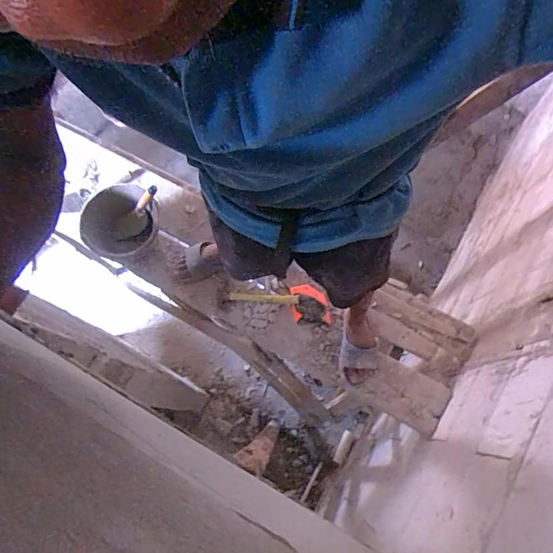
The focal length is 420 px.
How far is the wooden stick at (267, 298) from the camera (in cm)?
141.9
